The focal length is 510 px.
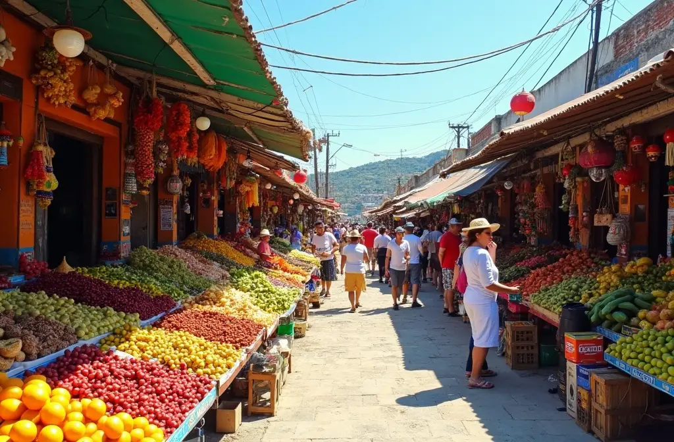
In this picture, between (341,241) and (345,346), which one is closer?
(345,346)

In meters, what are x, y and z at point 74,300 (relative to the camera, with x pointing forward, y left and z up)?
(4.61, 2.39, -0.72)

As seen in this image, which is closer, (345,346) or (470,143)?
(345,346)

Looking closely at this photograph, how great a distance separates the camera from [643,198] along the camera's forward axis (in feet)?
22.7

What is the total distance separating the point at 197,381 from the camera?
3.95m

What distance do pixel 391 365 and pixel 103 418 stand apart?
14.7ft

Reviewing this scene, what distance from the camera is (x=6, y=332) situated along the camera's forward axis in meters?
3.31

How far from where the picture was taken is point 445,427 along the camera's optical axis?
4.71m

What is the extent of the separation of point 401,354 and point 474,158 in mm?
4106

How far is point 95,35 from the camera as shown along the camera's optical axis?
17.5 ft

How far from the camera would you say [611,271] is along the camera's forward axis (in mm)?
6465

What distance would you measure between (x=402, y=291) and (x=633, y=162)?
294 inches

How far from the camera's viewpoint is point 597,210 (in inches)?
307

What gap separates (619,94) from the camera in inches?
190

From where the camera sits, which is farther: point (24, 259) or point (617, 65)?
point (617, 65)

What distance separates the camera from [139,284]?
5.86 metres

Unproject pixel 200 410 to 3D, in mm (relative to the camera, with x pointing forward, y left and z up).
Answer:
(3664, 987, -1372)

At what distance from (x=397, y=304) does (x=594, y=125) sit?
19.6 feet

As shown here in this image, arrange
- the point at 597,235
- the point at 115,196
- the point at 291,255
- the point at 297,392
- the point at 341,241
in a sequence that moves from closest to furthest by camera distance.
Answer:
the point at 297,392, the point at 115,196, the point at 597,235, the point at 291,255, the point at 341,241

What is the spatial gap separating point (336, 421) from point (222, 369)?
1304mm

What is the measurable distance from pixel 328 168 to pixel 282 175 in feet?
103

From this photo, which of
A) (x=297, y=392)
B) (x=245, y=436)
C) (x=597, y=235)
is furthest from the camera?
(x=597, y=235)

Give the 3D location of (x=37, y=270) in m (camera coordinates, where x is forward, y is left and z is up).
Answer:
(5.11, 3.01, -0.50)
